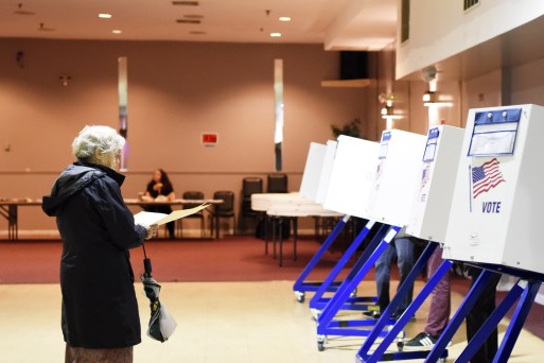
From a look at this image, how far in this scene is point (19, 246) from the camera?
48.5 ft

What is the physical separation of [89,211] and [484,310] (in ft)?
8.36

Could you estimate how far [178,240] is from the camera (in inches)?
633

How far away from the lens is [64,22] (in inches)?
594

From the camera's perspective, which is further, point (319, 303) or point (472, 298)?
point (319, 303)

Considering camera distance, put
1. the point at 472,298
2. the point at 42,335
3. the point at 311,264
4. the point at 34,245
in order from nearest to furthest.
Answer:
the point at 472,298 → the point at 42,335 → the point at 311,264 → the point at 34,245

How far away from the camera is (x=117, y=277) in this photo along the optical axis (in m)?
4.30

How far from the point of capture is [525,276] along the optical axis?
3.49m

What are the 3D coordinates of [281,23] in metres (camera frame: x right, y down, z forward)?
(0.15, -2.51, 14.88)

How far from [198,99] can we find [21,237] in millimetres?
4018

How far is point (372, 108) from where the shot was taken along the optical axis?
1662 cm

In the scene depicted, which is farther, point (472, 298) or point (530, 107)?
point (472, 298)

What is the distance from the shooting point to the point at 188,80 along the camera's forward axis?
17.5 m

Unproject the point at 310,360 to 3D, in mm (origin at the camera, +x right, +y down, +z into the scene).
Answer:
(256, 1197, 6221)

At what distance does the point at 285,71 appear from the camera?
57.6ft

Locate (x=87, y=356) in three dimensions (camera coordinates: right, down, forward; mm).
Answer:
(-845, 801, 4327)

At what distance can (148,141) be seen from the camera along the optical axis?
17.4m

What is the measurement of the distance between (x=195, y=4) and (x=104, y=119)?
16.5ft

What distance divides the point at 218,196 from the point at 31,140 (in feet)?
11.7

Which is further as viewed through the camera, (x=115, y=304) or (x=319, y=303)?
(x=319, y=303)

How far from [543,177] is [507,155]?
15 cm

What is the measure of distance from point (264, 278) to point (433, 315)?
4470 millimetres

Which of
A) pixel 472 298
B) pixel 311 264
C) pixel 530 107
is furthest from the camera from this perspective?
pixel 311 264
